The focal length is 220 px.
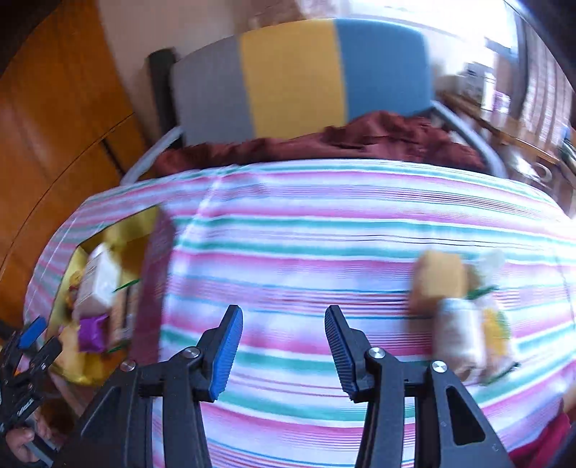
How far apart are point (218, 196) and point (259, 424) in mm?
343

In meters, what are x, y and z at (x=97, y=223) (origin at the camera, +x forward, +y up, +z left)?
(0.452, 0.078, 0.521)

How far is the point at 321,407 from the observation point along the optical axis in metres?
0.156

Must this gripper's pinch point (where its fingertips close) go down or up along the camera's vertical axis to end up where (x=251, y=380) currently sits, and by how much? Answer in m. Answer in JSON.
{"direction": "down", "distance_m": 0.085}

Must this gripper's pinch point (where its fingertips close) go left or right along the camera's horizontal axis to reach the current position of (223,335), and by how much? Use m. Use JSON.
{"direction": "left", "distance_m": 0.027}

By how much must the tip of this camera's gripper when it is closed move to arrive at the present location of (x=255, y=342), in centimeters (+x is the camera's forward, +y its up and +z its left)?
(7.6, -5.4, 2.9)

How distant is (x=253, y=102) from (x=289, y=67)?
0.206 meters

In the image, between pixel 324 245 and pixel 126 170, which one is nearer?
pixel 324 245

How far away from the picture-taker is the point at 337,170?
35.2 centimetres

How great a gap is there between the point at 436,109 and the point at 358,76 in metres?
0.334

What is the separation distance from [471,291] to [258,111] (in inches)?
35.57

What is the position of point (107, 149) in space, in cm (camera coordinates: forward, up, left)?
(84.9, 57.7, 99.7)

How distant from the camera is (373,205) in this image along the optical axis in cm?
29.4

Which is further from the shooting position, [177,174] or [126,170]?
[126,170]

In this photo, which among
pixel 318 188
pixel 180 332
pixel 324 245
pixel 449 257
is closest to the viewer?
pixel 449 257

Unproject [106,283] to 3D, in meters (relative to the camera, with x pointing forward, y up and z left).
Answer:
(0.251, -0.049, 0.266)

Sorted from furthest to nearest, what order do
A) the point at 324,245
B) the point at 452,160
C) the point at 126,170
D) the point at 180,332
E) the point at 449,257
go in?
the point at 126,170 > the point at 452,160 > the point at 324,245 > the point at 180,332 > the point at 449,257

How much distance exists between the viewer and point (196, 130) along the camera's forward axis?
86.1cm

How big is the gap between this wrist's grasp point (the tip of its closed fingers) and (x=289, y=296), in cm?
10.3

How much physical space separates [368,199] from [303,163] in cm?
14.6

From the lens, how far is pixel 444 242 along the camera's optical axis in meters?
0.235

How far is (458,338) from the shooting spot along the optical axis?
13.2 cm

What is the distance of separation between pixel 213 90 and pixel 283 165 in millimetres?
679

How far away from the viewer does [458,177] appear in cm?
30.2

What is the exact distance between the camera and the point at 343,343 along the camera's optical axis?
0.270ft

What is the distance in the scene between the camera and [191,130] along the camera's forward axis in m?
0.862

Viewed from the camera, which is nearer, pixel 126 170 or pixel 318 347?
pixel 318 347
